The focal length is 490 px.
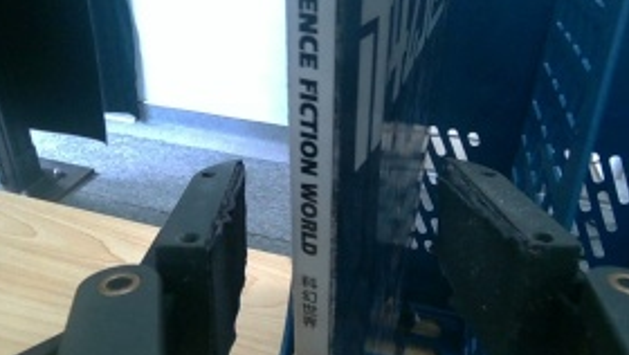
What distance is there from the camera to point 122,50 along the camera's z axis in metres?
1.75

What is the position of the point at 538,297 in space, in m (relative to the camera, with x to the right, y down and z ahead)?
(0.033, 0.018, 0.074)

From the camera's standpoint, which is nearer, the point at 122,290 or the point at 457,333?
the point at 122,290

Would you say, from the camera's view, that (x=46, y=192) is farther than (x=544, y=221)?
Yes

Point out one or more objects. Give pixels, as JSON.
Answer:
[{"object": "magazine", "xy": [311, 126]}]

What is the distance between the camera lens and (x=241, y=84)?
180.4 cm

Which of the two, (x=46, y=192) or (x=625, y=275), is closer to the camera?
(x=625, y=275)

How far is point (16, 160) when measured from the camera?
1454mm

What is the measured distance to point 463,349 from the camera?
29.1 centimetres

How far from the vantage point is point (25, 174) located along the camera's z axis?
1492 millimetres

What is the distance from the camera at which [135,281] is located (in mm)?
66

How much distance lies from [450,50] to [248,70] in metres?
1.58

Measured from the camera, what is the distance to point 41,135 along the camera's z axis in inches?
70.34

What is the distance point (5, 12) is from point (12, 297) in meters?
1.25

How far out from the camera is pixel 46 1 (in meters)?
1.25

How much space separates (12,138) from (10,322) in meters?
1.33

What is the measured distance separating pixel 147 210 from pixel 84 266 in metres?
1.15

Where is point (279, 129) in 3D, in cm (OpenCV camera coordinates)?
(-13.3, -18.4, 185.1)
